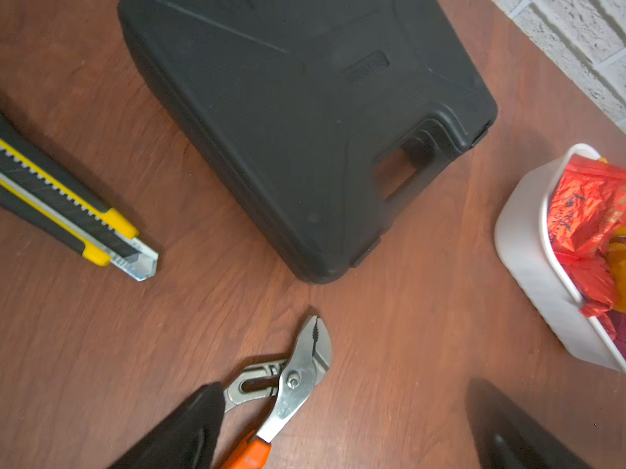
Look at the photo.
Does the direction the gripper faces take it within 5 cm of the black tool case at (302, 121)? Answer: No
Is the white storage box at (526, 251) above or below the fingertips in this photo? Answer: Above
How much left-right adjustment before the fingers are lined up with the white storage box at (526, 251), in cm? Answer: Right by 18.6 cm
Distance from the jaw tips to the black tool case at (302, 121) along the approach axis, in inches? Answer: About 4.6 in
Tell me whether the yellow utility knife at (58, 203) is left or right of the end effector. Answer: Left
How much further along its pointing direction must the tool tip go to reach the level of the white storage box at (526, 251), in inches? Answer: About 6.9 in
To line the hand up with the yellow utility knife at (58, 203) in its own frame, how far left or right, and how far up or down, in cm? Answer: Left by 17.2 cm / up by 3.7 cm
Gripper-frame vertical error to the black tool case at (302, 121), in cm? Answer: Up by 7.7 cm
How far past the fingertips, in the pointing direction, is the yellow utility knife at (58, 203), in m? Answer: About 0.087 m
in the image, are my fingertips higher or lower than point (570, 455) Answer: Higher
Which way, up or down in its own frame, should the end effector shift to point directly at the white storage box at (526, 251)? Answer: Down
